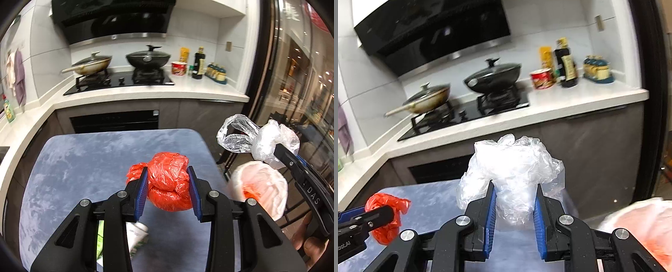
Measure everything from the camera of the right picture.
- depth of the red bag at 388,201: 6 inches.
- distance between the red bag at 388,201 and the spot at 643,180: 45 inches.
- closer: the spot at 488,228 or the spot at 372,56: The spot at 488,228.
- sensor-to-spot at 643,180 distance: 32 inches.
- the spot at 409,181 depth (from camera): 37 inches.
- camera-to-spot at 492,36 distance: 41 inches.
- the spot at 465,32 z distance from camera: 40 inches.
